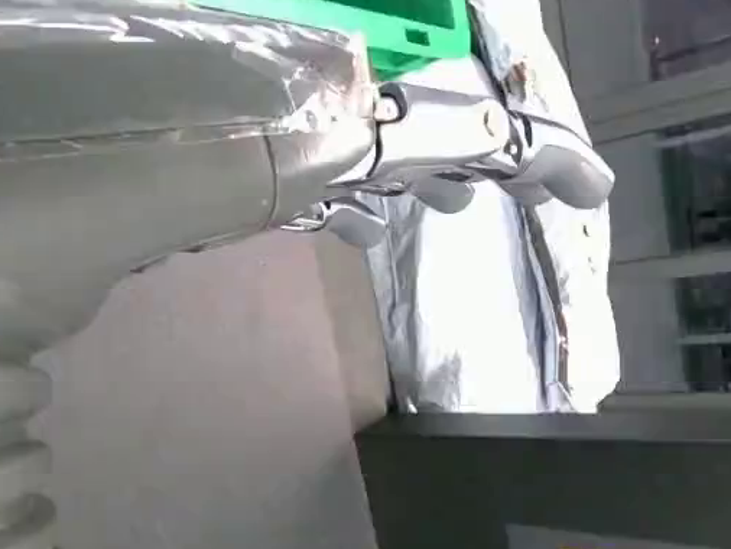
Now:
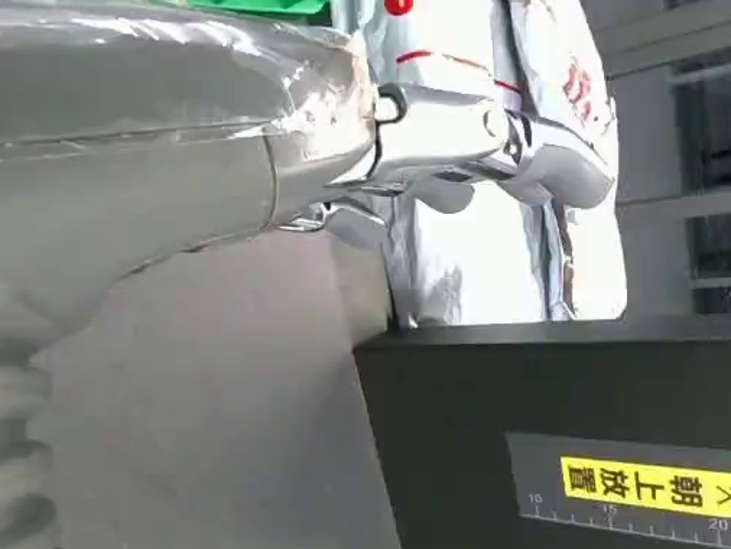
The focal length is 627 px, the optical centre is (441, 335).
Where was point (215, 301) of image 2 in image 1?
[223, 395]
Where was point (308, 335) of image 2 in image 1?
[311, 424]
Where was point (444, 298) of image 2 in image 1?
[443, 383]
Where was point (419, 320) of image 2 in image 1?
[418, 405]
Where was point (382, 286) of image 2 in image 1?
[382, 371]
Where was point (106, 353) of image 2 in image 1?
[115, 453]
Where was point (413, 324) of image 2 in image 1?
[413, 409]
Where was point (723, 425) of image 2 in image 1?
[720, 525]
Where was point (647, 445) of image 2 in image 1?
[648, 542]
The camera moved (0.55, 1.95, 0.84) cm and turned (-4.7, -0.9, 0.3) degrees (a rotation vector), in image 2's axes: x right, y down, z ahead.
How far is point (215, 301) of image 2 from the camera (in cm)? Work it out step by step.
Same point in image 1: (223, 395)
Lens distortion: small
With the camera's turn undone = (223, 395) rotated by (4.7, 0.9, -0.3) degrees = (235, 344)
Disparity in y = 344 − 301 = 43 px
Pixels from centre = 344 − 335 = 9 px
Depth = (focal length × move down − pixels from centre × move ahead) / disparity = (627 × 1.95 − 9 × 0.84) / 43 = (1222.65 − 7.56) / 43 = 1215.09 / 43 = 28.3 cm
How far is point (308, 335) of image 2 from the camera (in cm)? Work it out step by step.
Same point in image 1: (311, 424)
Lens distortion: small
With the camera's turn undone = (311, 424) rotated by (4.7, 0.9, -0.3) degrees = (323, 372)
Disparity in y = 372 − 335 = 37 px
Pixels from centre = 372 − 335 = 37 px
Depth = (focal length × move down − pixels from centre × move ahead) / disparity = (627 × 1.95 − 37 × 0.84) / 37 = (1222.65 − 31.08) / 37 = 1191.57 / 37 = 32.2 cm
